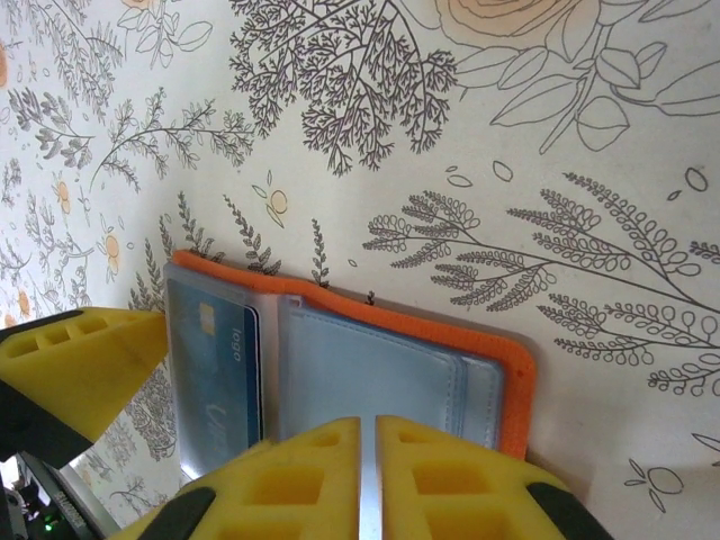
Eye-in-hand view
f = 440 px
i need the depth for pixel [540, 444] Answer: 10.2 cm
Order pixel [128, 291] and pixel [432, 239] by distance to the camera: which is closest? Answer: pixel [432, 239]
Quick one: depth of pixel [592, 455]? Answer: 9.5 cm
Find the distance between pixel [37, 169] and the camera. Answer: 26.1 cm
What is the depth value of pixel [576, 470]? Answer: 9.8 cm
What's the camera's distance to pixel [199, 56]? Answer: 15.1 cm
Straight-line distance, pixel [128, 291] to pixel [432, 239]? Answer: 17.1 cm
